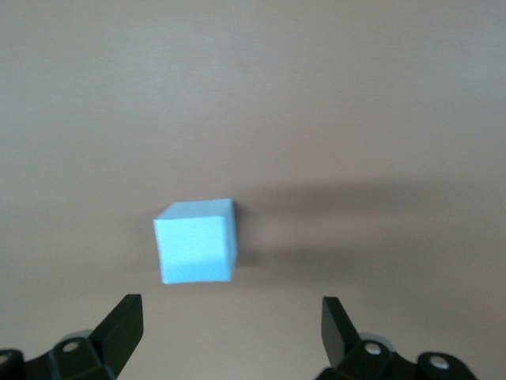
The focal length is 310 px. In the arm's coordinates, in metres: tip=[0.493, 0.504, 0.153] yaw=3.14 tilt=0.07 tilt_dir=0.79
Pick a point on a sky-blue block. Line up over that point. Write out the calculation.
Sky-blue block: pixel (194, 231)
Going straight down, the gripper lands at: (250, 224)
Gap right in the picture ~ -0.043 m
Gap up in the picture ~ 0.011 m, ignoring height (the point only appears below the landing spot because of the viewpoint)
Picture right, in the arm's axes = (cos(yaw), sin(yaw)) = (cos(3.14), sin(3.14)) = (-1.000, 0.002)
Picture up, in the arm's axes = (-sin(yaw), cos(yaw)) = (-0.002, -1.000)
Move = gap right * picture right + gap up * picture up = -0.043 * (-1.000, 0.002) + 0.011 * (-0.002, -1.000) = (0.043, -0.011) m
Target = tip + move = (0.493, 0.504) + (0.043, -0.011) = (0.536, 0.493) m
Distance to move = sqrt(0.043**2 + (-0.011)**2) = 0.044 m
Lined up to begin with (within 0.02 m)? 0.044 >= 0.02, so no
